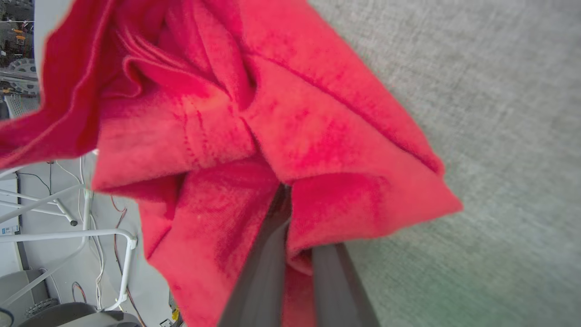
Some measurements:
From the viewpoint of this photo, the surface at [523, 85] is 0.063 metres away.
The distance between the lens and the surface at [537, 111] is 0.062 metres.
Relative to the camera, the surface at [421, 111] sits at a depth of 0.077 metres.
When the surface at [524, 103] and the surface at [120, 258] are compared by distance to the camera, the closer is the surface at [524, 103].
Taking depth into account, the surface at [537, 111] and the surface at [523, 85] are 0.009 metres apart.
